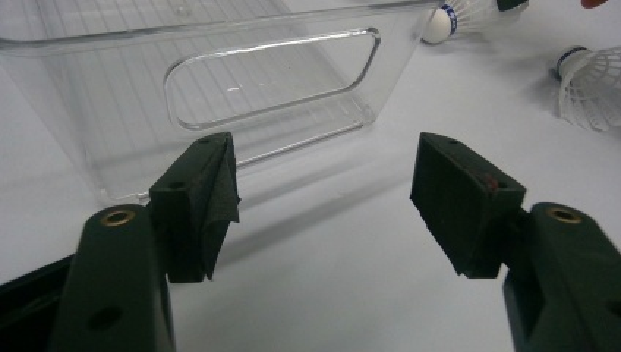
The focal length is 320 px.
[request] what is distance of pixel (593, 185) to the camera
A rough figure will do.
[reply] Approx. 21 centimeters
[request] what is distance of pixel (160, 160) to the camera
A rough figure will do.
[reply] Approx. 12 centimeters
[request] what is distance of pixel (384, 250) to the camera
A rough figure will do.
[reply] Approx. 15 centimeters
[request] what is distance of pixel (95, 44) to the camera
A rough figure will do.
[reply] Approx. 7 centimeters
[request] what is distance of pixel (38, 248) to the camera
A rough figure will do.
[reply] Approx. 12 centimeters
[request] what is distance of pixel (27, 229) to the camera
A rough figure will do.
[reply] Approx. 12 centimeters
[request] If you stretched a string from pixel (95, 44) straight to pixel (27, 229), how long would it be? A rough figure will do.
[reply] Approx. 9 centimeters
